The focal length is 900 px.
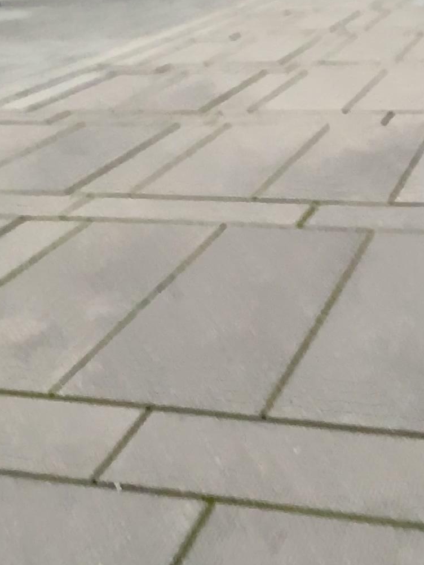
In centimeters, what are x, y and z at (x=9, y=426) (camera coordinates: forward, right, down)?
(291, -64, 46)

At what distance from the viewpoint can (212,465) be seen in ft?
8.46

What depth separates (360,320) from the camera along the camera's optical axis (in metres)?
3.35

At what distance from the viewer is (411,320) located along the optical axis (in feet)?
10.8

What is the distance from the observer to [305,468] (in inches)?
98.7

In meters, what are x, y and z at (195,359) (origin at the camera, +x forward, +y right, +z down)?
(3.19, -0.06, 0.27)

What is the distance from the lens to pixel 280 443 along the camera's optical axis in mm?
2637

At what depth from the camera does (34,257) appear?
435 centimetres

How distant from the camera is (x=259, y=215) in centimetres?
461

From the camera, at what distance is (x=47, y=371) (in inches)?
127

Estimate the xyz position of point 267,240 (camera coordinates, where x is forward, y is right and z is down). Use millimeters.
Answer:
(4261, 266, -199)

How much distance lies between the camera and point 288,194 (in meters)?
4.86
